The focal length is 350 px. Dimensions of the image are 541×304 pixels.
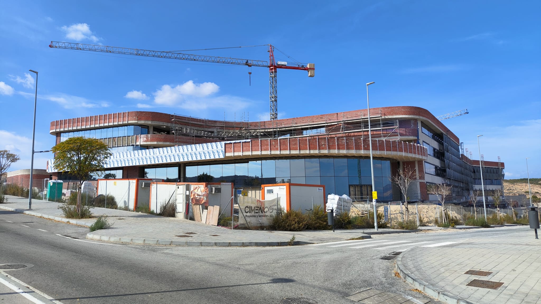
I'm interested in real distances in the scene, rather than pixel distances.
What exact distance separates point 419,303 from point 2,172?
70.0 m

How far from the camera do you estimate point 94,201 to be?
1118 inches

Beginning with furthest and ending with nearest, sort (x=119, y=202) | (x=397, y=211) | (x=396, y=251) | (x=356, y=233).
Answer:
(x=397, y=211) > (x=119, y=202) > (x=356, y=233) > (x=396, y=251)

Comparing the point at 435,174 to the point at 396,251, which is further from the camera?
the point at 435,174

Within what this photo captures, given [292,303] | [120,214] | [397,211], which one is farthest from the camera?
[397,211]

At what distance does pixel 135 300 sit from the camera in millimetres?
5605

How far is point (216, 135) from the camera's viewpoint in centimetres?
5603

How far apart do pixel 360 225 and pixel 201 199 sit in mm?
10500

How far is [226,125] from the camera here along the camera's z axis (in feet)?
185

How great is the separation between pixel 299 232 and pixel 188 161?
28.2m

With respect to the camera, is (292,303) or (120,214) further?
(120,214)

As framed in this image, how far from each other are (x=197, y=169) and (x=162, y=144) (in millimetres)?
7721

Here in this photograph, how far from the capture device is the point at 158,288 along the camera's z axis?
635 centimetres

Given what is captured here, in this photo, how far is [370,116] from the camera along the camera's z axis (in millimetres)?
47781

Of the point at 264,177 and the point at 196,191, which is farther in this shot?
the point at 264,177

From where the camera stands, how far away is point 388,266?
9.19 m

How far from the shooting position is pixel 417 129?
48.8 m

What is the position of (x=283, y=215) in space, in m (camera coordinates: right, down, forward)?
(0.75, 3.59, 19.59)

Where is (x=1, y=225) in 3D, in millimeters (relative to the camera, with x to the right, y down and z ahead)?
(-12329, 3396, 15906)

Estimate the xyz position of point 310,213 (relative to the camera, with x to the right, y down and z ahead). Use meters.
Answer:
(2.43, 3.67, 20.86)

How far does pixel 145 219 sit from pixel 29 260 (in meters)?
12.4

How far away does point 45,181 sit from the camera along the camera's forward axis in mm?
43781

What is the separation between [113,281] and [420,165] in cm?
4711
